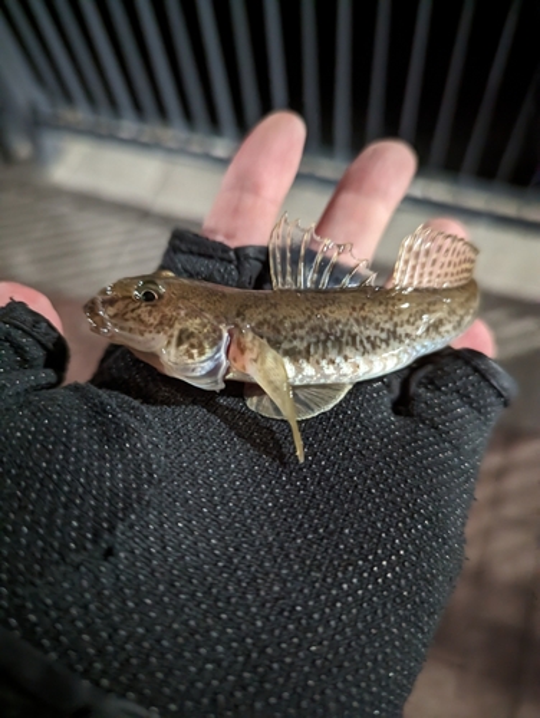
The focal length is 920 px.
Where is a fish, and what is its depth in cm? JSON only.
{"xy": [298, 320], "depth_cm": 20.6}
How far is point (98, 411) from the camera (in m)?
0.191
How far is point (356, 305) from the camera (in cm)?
21.0
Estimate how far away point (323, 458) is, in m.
0.204
